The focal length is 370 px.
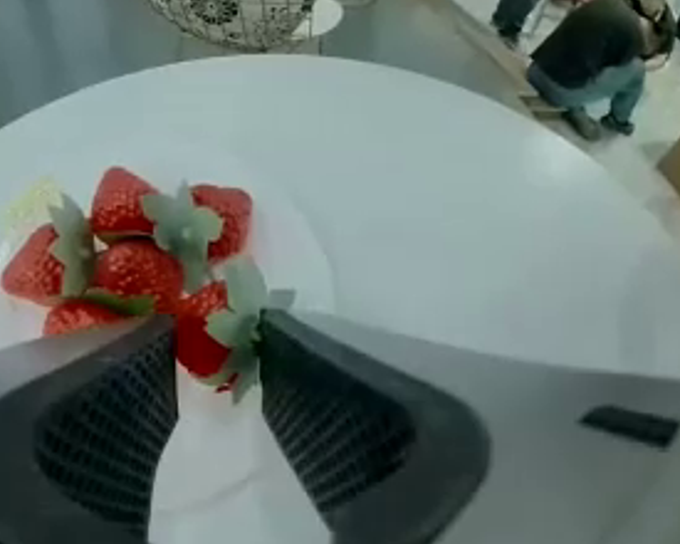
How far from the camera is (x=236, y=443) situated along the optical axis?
0.12 meters

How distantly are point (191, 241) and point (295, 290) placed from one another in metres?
0.05

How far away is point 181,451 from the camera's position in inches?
4.58

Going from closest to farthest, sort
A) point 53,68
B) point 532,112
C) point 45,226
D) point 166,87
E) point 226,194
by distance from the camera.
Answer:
1. point 45,226
2. point 226,194
3. point 166,87
4. point 53,68
5. point 532,112

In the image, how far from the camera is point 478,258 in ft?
0.64

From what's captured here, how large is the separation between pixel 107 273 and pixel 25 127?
0.14 metres

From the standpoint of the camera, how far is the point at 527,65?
2.03 metres

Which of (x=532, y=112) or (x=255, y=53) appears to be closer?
(x=255, y=53)

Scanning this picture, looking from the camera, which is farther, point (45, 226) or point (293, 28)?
point (293, 28)

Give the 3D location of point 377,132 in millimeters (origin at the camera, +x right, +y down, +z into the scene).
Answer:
(25, -82, 222)

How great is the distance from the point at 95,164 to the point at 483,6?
3297mm

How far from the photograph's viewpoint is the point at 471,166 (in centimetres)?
22.7

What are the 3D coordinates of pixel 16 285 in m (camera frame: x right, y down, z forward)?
(-0.111, 0.014, 0.105)

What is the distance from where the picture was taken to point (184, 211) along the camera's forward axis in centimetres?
12.5

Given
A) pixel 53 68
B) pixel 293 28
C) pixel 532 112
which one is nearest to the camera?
pixel 293 28

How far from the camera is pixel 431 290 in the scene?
17.9 centimetres

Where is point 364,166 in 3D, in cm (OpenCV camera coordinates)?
(1.5, -5.6, 20.5)

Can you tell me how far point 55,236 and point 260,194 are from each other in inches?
3.61

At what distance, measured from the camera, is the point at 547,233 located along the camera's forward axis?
8.50 inches

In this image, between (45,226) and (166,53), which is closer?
(45,226)

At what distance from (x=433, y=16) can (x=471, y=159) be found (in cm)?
224.9

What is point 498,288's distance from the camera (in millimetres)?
190

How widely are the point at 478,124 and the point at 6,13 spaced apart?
239.2cm
